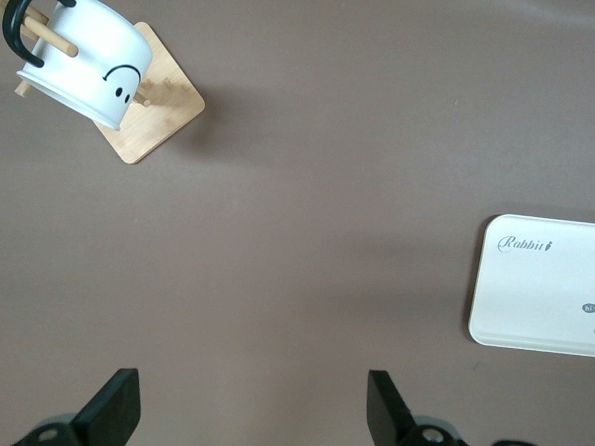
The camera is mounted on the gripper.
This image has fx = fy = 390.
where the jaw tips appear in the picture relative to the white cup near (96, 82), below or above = below
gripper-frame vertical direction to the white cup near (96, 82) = up
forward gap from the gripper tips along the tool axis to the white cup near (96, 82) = 0.19 meters
